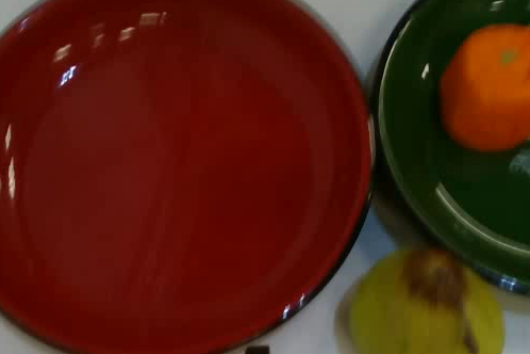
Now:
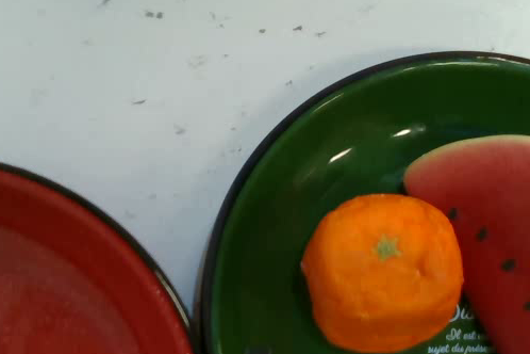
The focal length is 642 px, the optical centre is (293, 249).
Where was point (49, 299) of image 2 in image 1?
[264, 76]
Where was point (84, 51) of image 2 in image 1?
out of view
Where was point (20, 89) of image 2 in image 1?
out of view
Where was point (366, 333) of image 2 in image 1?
[482, 117]
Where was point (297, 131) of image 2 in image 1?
out of view
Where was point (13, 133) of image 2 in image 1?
out of view
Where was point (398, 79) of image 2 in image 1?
out of view
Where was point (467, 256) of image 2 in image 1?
out of view
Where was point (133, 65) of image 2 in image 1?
out of view
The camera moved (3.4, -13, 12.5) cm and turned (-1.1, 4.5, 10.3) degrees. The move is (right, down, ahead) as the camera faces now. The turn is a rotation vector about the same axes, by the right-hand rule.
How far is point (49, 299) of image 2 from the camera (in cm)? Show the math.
Same point in image 1: (264, 76)
Lens distortion: small
With the camera's turn undone = (264, 76) rotated by (1.1, -4.5, -10.3) degrees = (181, 74)
Shift in y = 74 - 299 = -225 px
Pixels from centre = 74 - 249 = -175 px
Depth = (focal length × move down - pixels from centre × move ahead) / shift = (642 × (-13) - (-175) × 12.5) / (-225) = (-8346 - (-2187.5)) / (-225) = -6158.5 / (-225) = 27.4 cm
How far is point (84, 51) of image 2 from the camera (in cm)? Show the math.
Same point in image 1: out of view, so can't triangulate
Depth ≈ 31.7 cm
